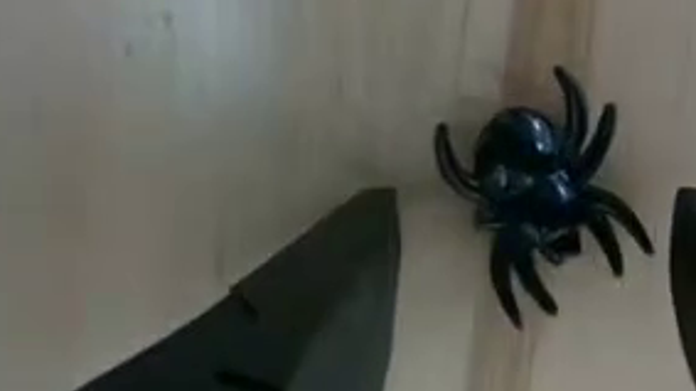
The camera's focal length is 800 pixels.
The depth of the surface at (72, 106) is 104 mm.
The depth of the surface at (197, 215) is 107 mm.
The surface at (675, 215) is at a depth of 98 mm.
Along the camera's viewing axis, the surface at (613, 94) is 103 mm out.
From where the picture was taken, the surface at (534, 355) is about 113 mm away.
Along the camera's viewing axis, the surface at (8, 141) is 105 mm out.
